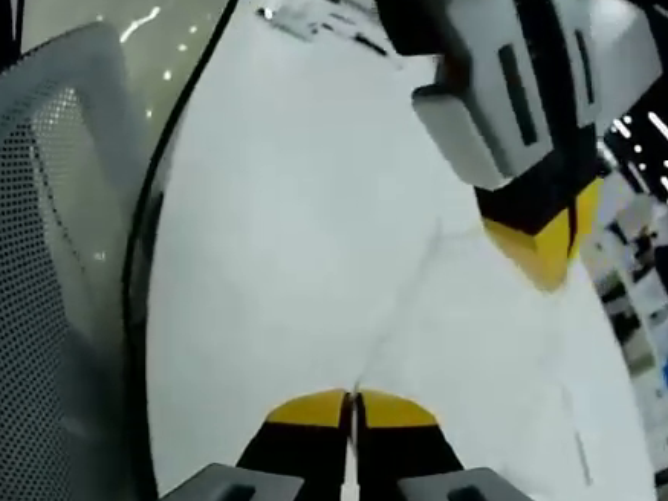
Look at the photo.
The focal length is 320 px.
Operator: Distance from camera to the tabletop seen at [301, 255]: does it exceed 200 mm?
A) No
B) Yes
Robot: B) Yes
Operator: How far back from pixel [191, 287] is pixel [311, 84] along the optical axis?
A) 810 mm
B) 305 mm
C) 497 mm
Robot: B) 305 mm
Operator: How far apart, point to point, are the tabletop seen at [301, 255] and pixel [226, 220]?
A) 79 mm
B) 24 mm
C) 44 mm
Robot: A) 79 mm
